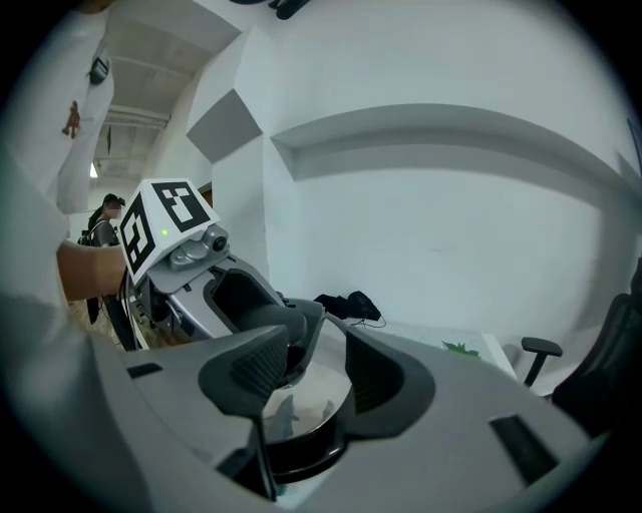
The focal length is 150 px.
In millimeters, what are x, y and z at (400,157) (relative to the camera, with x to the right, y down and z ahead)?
(287, -337, 448)

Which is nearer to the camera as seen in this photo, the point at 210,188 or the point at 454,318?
the point at 454,318

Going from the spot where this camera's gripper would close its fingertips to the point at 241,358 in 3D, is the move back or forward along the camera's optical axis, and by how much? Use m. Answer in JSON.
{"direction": "back", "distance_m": 0.031}

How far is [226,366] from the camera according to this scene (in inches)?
2.58

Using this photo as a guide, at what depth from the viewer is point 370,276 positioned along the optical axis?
57.9cm

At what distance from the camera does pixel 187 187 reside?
121mm

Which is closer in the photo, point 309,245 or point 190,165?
point 309,245

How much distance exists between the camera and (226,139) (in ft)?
1.611

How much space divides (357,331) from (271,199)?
1.801ft

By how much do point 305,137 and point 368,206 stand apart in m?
0.367

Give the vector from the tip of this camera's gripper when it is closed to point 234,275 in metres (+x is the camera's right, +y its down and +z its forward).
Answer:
(-0.093, -0.027, 0.057)

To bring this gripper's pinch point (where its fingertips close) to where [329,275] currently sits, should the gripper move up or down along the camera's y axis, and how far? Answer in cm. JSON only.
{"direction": "down", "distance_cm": 4.4}

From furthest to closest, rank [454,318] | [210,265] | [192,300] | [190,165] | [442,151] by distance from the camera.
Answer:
[190,165], [454,318], [442,151], [210,265], [192,300]

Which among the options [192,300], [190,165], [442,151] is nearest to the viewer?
[192,300]

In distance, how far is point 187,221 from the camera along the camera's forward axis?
0.108 m

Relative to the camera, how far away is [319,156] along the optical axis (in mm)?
572

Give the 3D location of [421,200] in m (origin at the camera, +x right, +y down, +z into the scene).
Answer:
(0.353, -0.180, 0.452)

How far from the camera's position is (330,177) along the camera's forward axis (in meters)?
0.573

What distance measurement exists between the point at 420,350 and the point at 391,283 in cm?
53.8

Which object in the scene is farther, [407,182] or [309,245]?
[309,245]

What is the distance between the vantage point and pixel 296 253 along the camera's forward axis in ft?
2.282

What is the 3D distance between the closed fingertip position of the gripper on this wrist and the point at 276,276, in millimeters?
514

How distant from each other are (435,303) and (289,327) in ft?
1.984

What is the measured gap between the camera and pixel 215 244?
0.457 ft

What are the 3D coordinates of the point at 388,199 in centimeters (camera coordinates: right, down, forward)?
(24.7, -19.0, 50.0)

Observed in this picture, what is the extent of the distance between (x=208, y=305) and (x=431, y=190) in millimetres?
631

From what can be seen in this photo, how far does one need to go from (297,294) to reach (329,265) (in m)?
0.226
